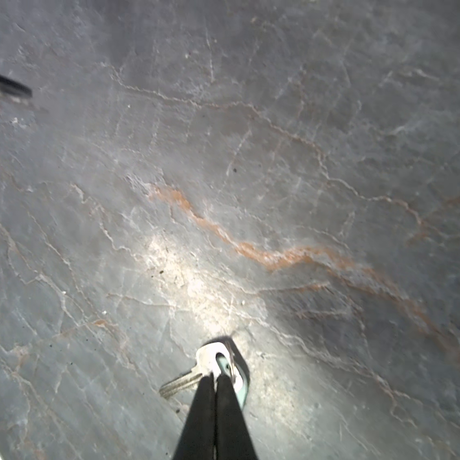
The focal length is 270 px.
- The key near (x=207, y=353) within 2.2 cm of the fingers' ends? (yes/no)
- no
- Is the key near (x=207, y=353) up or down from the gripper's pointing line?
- down
